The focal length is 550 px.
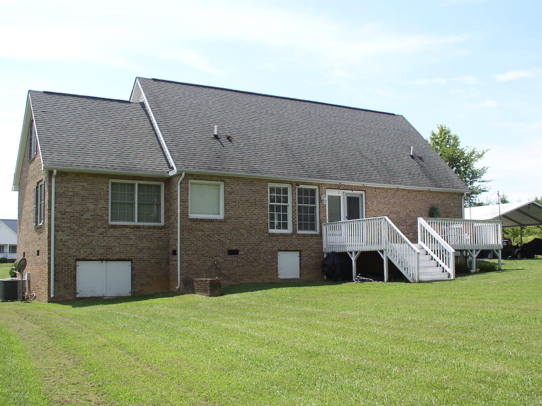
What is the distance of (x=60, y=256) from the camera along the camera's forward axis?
16837 mm

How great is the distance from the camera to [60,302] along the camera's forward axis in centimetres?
1638

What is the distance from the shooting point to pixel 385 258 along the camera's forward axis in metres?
16.9

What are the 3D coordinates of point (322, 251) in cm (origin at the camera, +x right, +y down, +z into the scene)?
(188, 175, 1986)

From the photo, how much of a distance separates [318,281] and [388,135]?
932 cm

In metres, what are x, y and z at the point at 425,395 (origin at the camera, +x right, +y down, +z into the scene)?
(1.47, 1.83, 5.20)

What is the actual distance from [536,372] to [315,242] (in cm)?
1420

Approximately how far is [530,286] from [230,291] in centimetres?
784

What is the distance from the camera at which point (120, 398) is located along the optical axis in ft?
18.0

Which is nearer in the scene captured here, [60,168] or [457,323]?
[457,323]

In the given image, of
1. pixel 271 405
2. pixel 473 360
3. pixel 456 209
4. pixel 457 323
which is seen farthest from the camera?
pixel 456 209

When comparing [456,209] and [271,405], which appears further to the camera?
[456,209]

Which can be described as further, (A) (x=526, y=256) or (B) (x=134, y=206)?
(A) (x=526, y=256)

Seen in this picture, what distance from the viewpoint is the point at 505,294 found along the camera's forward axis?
1162cm

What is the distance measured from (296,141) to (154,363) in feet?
50.7

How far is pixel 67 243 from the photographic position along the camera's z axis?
1697 cm

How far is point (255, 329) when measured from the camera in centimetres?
917

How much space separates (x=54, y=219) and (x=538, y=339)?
14.0 metres

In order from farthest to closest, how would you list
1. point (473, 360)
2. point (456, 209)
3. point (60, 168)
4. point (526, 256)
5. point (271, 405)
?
point (526, 256) → point (456, 209) → point (60, 168) → point (473, 360) → point (271, 405)

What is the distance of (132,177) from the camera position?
18.0 metres

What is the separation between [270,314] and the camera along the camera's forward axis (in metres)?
10.9

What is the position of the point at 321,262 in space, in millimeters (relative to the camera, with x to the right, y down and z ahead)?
(1794, 2126, 19677)

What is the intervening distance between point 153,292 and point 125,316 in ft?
20.9
